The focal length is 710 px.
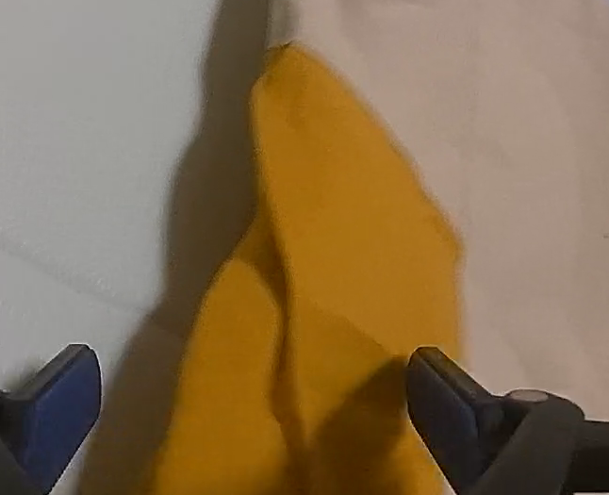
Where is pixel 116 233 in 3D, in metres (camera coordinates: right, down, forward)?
(-0.057, -0.004, 0.208)

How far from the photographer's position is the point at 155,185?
21.9 centimetres

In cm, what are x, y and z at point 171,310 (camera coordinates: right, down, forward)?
(-4.0, 1.9, 21.1)

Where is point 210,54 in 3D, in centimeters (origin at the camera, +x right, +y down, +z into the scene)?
(-3.4, -6.9, 24.5)

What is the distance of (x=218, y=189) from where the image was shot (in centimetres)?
23.2

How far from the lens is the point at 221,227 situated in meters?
0.229

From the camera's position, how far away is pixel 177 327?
21.1cm

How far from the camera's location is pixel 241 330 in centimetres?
16.1

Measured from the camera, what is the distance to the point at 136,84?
0.225 metres

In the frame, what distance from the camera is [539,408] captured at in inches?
4.13

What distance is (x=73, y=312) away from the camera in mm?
193

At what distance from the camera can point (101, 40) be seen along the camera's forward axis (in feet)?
0.727
